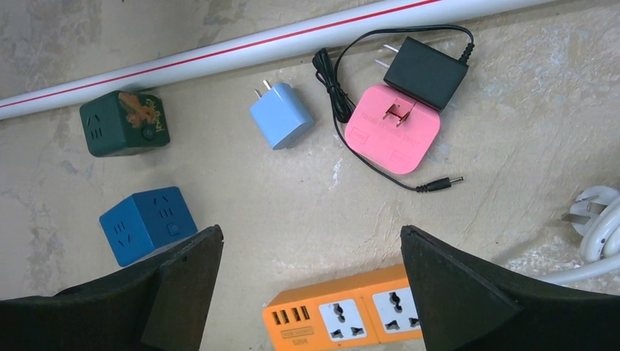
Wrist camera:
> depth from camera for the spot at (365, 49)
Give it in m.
Maybe 0.260 m.
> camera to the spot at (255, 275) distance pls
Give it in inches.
13.0 in.
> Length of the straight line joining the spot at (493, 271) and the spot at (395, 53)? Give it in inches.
Roughly 8.1 in in a straight line.
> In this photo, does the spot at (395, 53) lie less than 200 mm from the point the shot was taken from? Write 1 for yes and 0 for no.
0
